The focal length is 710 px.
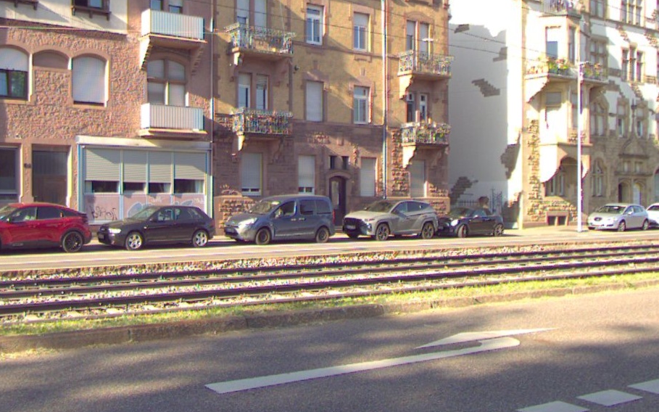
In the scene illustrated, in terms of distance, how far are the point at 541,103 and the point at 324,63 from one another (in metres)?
16.2

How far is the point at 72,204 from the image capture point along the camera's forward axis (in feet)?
85.0

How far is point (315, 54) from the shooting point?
33.9 metres

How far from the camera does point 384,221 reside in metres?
30.2

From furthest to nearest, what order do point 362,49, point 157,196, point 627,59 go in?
point 627,59, point 362,49, point 157,196

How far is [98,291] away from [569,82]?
39168 mm

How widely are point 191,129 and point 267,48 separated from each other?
17.0 feet

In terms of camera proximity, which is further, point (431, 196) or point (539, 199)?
point (539, 199)

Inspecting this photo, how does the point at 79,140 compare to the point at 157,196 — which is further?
the point at 157,196

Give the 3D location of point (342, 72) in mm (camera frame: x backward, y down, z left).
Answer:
(-35014, -6181, -518)

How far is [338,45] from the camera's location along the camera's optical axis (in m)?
34.8

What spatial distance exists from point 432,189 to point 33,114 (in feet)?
70.6

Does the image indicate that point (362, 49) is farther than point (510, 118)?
No

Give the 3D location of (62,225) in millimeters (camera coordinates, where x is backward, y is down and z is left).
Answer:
(-21300, 612, 8308)

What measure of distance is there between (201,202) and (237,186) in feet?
6.38

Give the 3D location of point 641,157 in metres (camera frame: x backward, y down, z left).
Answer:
(-52.71, -3.14, -20.55)

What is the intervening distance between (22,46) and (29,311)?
18074mm

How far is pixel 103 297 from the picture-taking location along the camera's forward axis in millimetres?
10730

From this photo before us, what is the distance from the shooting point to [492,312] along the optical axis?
928 centimetres

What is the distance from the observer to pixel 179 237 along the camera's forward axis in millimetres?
25111

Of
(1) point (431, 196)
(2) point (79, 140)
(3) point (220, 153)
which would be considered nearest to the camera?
(2) point (79, 140)

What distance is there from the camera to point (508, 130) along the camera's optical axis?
144ft

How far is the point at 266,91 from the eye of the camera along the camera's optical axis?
3194 cm
